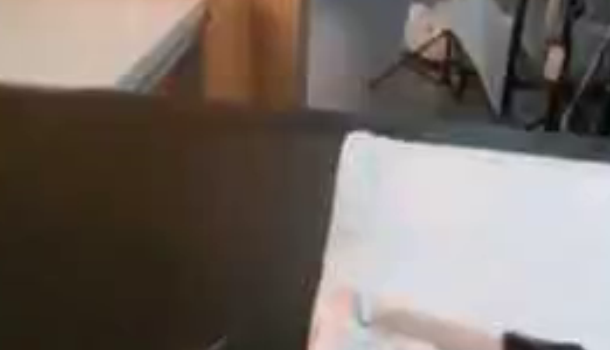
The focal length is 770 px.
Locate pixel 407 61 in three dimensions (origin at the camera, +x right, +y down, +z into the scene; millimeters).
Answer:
(525, -573, 3891)

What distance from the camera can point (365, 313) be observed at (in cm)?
33.5

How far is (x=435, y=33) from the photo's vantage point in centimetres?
368.0

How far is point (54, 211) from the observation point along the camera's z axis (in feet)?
1.332

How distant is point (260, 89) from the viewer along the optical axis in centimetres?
109.6

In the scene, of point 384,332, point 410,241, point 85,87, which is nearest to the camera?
point 384,332

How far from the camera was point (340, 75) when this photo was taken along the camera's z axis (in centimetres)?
374.3

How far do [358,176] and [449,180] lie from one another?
5.5cm

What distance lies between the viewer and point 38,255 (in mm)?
363

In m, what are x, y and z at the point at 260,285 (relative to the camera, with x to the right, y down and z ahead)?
(-0.020, 0.050, 0.352)

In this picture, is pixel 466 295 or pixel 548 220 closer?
pixel 466 295

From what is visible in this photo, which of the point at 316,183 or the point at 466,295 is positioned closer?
the point at 466,295

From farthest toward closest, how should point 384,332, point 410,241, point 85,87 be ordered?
point 85,87
point 410,241
point 384,332

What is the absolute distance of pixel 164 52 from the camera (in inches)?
29.57

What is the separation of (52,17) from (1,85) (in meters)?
0.255

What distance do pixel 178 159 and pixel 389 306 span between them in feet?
0.631

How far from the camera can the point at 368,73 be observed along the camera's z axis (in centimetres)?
381.7

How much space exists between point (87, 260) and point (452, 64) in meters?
3.372

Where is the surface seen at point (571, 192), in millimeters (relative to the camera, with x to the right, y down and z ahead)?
(159, 10, 454)

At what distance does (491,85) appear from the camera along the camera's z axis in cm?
329.7

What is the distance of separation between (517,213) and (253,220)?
148 mm

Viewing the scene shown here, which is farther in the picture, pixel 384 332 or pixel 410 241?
pixel 410 241

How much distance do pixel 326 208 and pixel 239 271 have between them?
82mm
